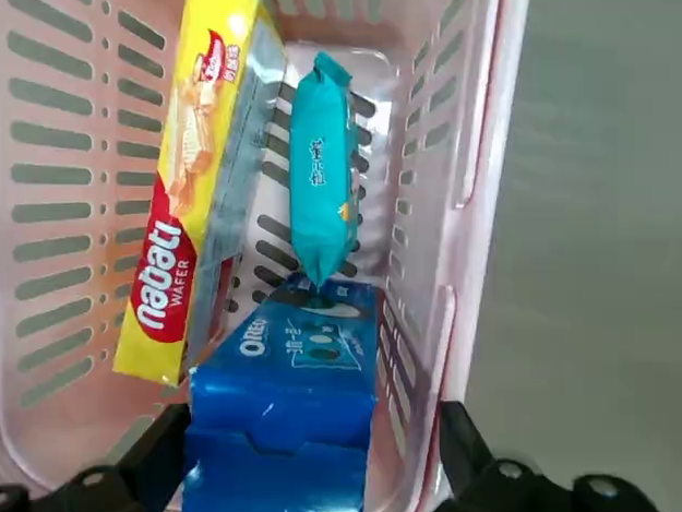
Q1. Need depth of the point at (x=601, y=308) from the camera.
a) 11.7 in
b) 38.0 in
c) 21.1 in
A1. a

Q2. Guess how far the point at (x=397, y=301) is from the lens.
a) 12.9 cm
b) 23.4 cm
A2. b

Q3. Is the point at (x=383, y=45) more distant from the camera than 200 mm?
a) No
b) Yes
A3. b

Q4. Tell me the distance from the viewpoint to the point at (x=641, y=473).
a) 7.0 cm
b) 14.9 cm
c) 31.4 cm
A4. c

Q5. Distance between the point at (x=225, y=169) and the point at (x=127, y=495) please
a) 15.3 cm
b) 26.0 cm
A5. a

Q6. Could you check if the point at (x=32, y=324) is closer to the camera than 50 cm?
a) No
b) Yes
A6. b

